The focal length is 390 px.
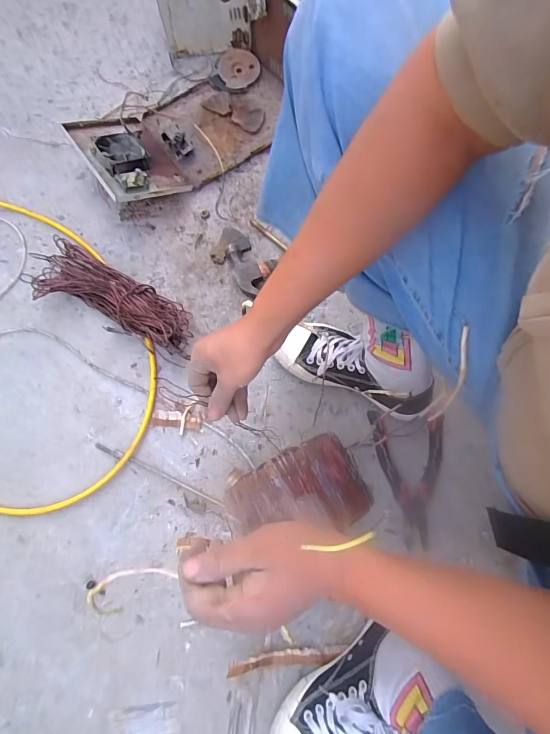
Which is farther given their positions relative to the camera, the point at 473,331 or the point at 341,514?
the point at 341,514

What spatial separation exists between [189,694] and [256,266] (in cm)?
61.0

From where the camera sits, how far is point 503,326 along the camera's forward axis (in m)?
0.34

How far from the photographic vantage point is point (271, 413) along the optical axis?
1.993ft

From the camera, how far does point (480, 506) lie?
21.84 inches

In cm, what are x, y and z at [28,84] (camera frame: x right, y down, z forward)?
(-52.3, -59.9, 81.9)

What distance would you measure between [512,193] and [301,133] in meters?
0.19

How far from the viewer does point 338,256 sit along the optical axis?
0.31m

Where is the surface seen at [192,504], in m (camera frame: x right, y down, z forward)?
(-0.119, 0.200, 0.561)

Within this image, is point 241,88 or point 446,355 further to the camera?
point 241,88

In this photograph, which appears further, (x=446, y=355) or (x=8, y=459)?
(x=8, y=459)

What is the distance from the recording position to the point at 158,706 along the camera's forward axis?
48.8cm

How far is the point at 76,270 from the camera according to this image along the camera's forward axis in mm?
641

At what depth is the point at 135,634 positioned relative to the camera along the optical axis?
514mm

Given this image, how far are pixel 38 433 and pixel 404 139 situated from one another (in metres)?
0.62

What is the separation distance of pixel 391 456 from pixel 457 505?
113 mm

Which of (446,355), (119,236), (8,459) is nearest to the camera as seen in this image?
(446,355)

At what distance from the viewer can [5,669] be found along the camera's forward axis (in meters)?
0.50

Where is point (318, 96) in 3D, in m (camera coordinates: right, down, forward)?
(0.035, -0.217, 0.310)

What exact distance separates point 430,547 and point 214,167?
2.388 ft

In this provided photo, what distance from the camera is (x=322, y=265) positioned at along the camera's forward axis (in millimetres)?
317

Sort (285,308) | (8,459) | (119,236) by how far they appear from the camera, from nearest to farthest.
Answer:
(285,308)
(8,459)
(119,236)

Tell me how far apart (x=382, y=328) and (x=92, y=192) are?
0.62m
